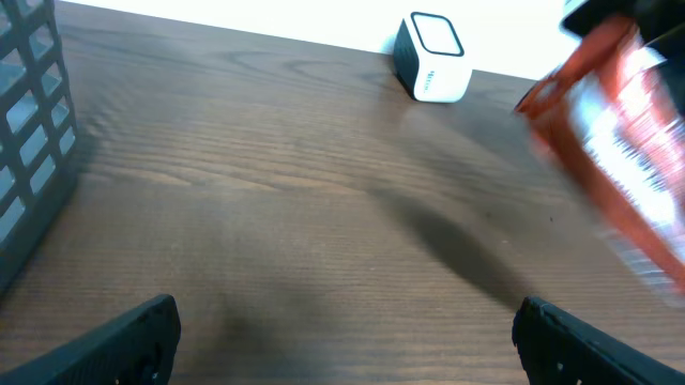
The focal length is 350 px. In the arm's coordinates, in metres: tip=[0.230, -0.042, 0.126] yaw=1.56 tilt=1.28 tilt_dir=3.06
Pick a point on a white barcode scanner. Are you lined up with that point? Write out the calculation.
White barcode scanner: pixel (429, 55)
Spot straight below the gripper: below the picture
Error right in the picture ≈ 0.131 m
Error up in the picture ≈ 0.422 m
Picture right, in the arm's axes = (cos(yaw), sin(yaw)) = (cos(1.56), sin(1.56)) = (0.011, 1.000)
Picture up, in the arm's axes = (-sin(yaw), cos(yaw)) = (-1.000, 0.011)
Move = error right * picture right + error up * picture up = 0.131 * (0.011, 1.000) + 0.422 * (-1.000, 0.011) = (-0.421, 0.136) m
Target = tip + move = (0.230, -0.042) + (-0.421, 0.136) = (-0.191, 0.094) m
Distance to move = sqrt((-0.421)^2 + 0.136^2) = 0.442 m
Lined up (within 0.02 m)? 0.442 >= 0.02, so no
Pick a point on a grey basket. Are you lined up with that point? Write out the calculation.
Grey basket: pixel (36, 106)
Spot straight below the gripper: below the picture
Error right in the picture ≈ -0.167 m
Error up in the picture ≈ 0.128 m
Picture right, in the arm's axes = (cos(yaw), sin(yaw)) = (cos(1.56), sin(1.56)) = (0.011, 1.000)
Picture up, in the arm's axes = (-sin(yaw), cos(yaw)) = (-1.000, 0.011)
Move = error right * picture right + error up * picture up = -0.167 * (0.011, 1.000) + 0.128 * (-1.000, 0.011) = (-0.130, -0.166) m
Target = tip + move = (0.230, -0.042) + (-0.130, -0.166) = (0.100, -0.208) m
Distance to move = sqrt((-0.130)^2 + (-0.166)^2) = 0.211 m
Lined up (within 0.02 m)? 0.211 >= 0.02, so no
